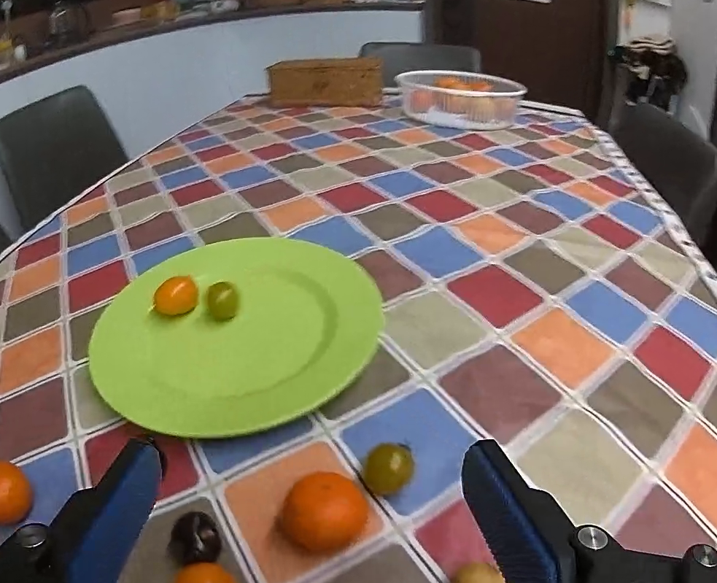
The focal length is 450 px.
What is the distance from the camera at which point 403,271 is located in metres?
0.399

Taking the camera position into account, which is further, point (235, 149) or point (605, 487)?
point (235, 149)

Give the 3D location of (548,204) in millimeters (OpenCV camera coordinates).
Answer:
(239, -109, 521)

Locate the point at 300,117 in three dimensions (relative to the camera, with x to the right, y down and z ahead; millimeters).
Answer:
(-112, -356, 864)

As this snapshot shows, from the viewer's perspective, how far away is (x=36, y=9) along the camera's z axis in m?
1.106

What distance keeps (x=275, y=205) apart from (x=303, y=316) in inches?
8.65

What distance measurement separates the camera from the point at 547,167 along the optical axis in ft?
2.082

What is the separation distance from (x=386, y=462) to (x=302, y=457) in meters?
0.054

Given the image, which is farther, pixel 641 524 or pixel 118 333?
pixel 118 333

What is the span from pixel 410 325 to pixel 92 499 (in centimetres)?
27.9

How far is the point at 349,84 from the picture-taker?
905mm

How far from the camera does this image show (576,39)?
1.892m

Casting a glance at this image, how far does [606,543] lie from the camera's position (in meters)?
0.068

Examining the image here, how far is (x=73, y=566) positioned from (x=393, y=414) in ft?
0.742

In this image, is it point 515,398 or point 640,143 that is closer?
point 515,398

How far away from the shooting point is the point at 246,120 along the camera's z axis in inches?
34.50

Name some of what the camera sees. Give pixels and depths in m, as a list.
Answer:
- greenish fruit [389, 467]: 0.216 m

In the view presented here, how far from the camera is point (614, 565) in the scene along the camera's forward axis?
6.3cm
